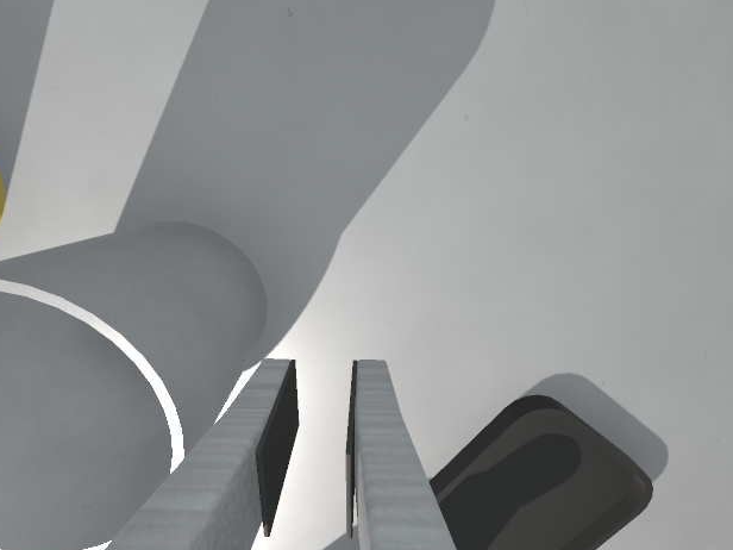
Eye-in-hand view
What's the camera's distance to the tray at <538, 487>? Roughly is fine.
That's 228 mm.
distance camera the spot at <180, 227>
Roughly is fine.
I'd estimate 165 mm.
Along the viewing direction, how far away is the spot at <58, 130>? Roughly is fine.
Somewhere near 164 mm.
